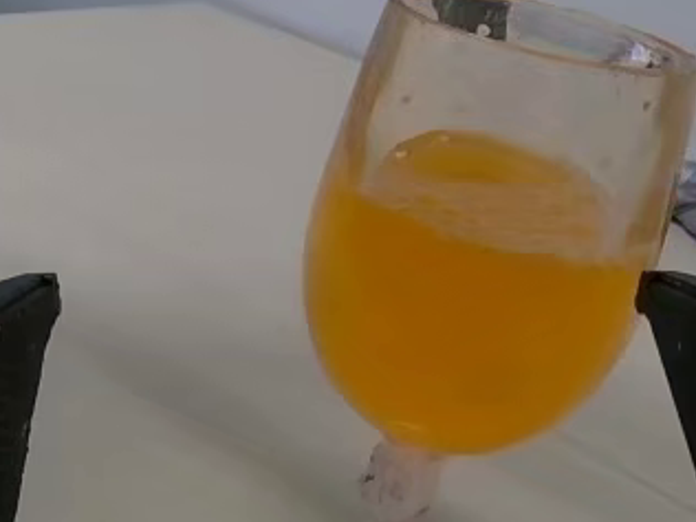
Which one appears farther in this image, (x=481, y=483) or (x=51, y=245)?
(x=51, y=245)

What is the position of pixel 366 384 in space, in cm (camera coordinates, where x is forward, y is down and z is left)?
(18.7, 2.6, -0.4)

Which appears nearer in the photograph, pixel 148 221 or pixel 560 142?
pixel 560 142

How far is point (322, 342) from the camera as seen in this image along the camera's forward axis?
0.193 m

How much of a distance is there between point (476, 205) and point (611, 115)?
0.028 metres

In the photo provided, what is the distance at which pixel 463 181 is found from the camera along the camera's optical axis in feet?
0.533

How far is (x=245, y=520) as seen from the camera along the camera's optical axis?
274 mm

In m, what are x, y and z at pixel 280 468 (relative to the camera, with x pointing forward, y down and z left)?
(0.300, 0.071, 0.023)

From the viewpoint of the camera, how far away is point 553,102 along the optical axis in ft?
0.506

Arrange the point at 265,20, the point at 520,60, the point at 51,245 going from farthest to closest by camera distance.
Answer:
the point at 265,20 → the point at 51,245 → the point at 520,60

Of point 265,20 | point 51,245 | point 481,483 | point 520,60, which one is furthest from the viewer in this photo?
point 265,20

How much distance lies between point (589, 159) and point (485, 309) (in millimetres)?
33

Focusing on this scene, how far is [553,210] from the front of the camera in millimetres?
163

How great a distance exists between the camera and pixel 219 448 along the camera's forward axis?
0.987 feet

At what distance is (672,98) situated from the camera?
6.44 inches

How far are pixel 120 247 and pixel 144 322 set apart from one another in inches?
2.57

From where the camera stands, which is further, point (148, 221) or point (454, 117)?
point (148, 221)

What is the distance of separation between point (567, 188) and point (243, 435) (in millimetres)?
184

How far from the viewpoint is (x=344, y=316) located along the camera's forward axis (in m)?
0.183

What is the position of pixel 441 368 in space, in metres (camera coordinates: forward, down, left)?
(0.175, 0.021, -0.018)

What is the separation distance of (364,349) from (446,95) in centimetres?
5.5

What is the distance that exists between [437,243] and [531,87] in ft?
0.109

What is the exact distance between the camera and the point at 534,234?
0.163 metres
